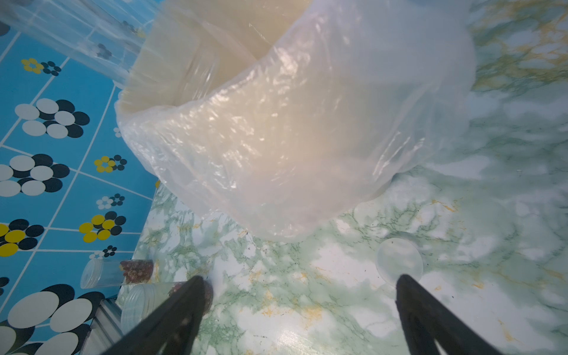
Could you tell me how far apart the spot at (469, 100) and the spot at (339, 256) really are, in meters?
about 0.28 meters
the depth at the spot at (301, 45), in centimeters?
about 7 centimeters
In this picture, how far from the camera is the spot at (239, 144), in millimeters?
about 94 millimeters
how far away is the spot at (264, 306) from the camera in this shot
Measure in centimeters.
about 33 centimeters
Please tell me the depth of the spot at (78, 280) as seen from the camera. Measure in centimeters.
about 56 centimeters
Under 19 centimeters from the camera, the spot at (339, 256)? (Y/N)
N
